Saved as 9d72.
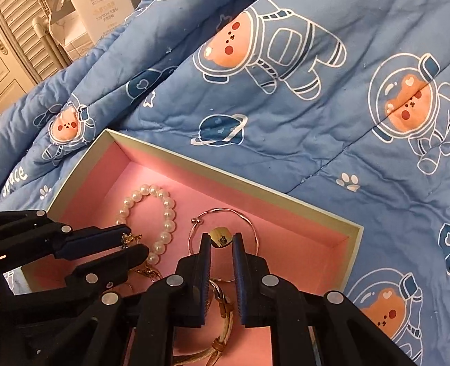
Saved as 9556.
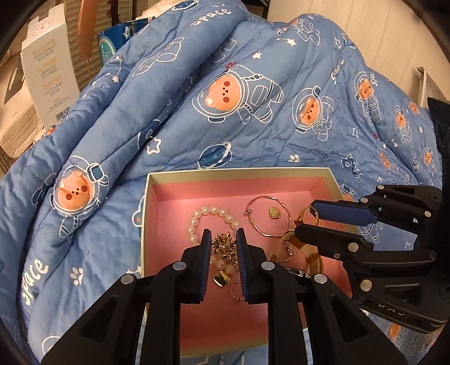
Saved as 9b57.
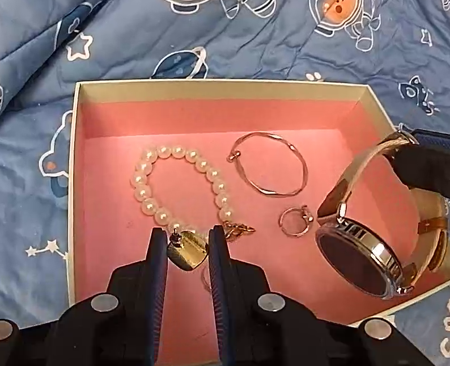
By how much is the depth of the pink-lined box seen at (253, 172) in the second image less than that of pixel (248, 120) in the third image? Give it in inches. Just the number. 2.7
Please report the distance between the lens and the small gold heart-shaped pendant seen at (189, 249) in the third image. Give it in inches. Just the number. 4.8
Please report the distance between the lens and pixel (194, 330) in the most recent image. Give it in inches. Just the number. 6.5
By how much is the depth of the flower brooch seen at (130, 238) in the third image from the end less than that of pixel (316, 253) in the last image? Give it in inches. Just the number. 2.3
